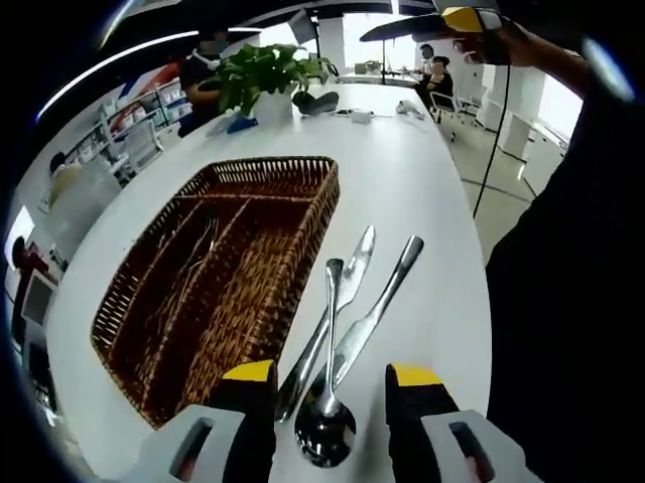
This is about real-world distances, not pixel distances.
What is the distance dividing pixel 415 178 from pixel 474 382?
0.303m

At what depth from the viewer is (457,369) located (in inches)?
5.77

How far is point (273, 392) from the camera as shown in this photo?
0.280 feet

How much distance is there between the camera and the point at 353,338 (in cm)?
17.6

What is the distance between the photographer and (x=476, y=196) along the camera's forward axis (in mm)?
1416

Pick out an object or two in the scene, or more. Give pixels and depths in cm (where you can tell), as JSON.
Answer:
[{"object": "potted plant", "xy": [264, 68]}, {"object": "brown wicker cutlery basket", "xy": [305, 236], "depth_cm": 19.3}, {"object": "spoon", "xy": [328, 403], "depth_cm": 14.0}]

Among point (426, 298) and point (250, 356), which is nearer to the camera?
point (250, 356)

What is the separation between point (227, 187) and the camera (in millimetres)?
328

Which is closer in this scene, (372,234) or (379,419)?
(379,419)

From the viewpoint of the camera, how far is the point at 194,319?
0.535ft

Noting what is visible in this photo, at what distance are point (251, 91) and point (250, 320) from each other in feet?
2.085

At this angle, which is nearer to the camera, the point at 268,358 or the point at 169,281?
the point at 268,358

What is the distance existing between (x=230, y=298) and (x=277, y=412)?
12.0 cm

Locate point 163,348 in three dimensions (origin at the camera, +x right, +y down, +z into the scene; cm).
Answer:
(-14.3, 7.3, 12.3)

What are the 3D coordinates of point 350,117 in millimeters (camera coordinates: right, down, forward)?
(47, -444, 547)

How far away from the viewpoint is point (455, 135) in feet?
7.229

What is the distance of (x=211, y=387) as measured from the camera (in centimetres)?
14.2

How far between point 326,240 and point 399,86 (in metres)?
2.947
